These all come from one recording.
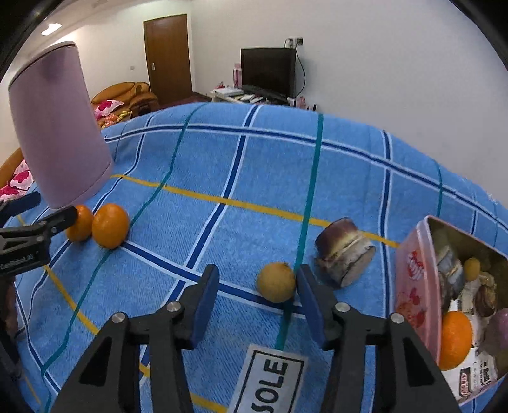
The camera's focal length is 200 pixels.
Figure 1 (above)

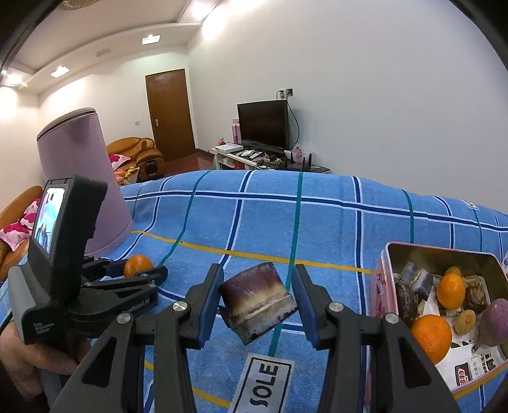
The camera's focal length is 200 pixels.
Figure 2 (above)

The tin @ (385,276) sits 136mm from the camera.
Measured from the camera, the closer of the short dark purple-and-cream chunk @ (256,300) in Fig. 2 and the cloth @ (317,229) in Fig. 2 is the short dark purple-and-cream chunk.
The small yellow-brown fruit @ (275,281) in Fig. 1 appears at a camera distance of 110mm.
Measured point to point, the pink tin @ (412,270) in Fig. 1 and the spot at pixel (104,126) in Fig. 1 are 2143mm apart.
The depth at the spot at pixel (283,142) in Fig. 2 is 1569mm.
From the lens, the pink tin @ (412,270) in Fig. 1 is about 107mm away.
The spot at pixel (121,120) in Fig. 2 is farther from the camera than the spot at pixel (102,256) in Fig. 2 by 2746mm.
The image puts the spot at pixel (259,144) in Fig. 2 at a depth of 1868mm.
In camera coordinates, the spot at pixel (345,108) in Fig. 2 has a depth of 1090mm.
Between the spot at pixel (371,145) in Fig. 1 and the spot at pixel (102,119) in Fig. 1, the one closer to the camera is the spot at pixel (371,145) in Fig. 1.
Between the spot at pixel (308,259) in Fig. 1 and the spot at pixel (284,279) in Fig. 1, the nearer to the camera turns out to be the spot at pixel (284,279) in Fig. 1.
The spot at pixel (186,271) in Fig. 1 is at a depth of 136mm.
